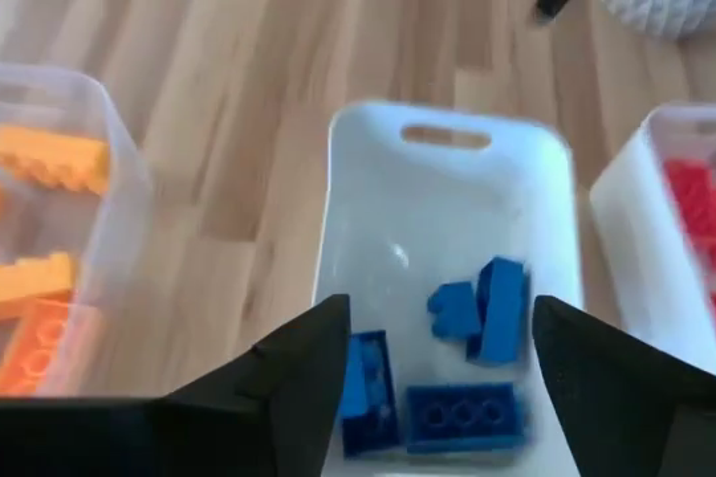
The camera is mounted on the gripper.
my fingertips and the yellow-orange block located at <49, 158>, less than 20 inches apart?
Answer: Yes.
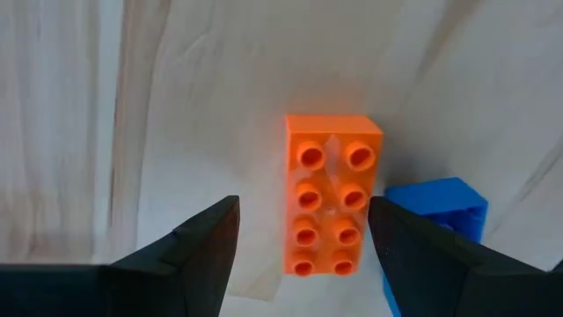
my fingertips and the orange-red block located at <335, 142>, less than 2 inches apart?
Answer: Yes.
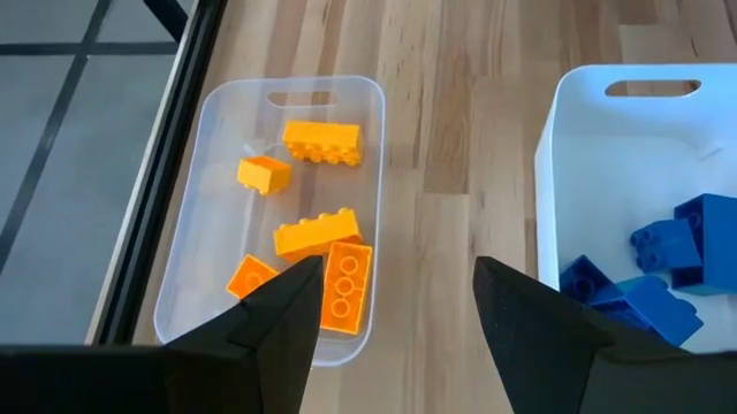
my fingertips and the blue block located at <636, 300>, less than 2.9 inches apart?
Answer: No.
